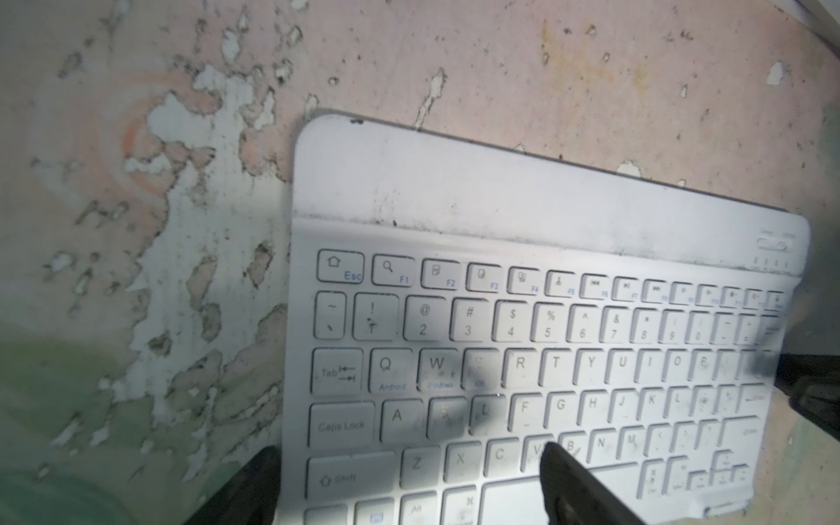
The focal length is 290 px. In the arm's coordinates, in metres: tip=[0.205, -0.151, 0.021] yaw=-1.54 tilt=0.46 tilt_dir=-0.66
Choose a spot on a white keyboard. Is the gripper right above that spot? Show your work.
White keyboard: at (474, 343)
Where the gripper would land: (406, 423)
Error right in the image ≈ 0.026 m
Error up in the image ≈ 0.024 m
Image right, in the arm's axes = (cos(yaw), sin(yaw)) = (cos(-1.54), sin(-1.54)) = (0.031, -1.000)
Image up, in the arm's axes = (-sin(yaw), cos(yaw)) = (1.000, 0.031)
Move = error right × image right + error up × image up = 0.026 × (0.031, -1.000) + 0.024 × (1.000, 0.031) = (0.025, -0.025) m
Goal = tip + move = (0.205, -0.151) + (0.025, -0.025) = (0.230, -0.176) m
Distance to move = √(0.025² + (-0.025)²) = 0.035 m
Lined up (within 0.02 m)? 0.035 ≥ 0.02, so no
